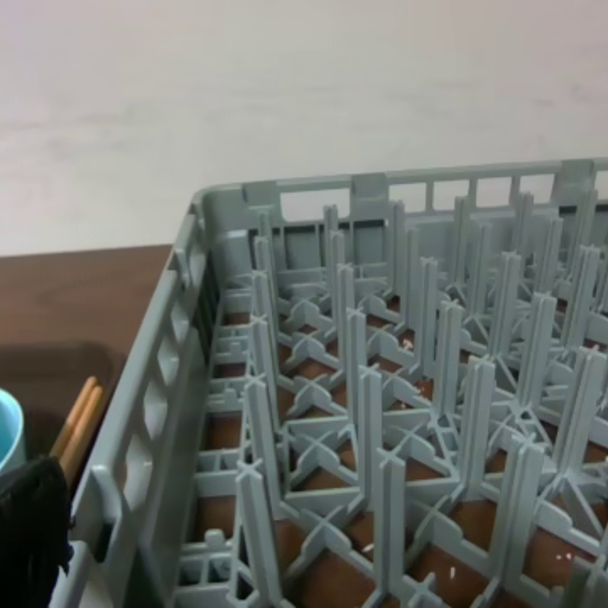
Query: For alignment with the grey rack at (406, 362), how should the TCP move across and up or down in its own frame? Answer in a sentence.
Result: It's 54 millimetres right and 131 millimetres down.
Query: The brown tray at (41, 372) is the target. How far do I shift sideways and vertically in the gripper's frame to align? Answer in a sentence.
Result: Shift 219 millimetres left and 149 millimetres down.
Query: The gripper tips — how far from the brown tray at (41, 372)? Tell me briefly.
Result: About 385 millimetres.
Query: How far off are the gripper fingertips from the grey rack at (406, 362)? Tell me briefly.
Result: 302 millimetres away.
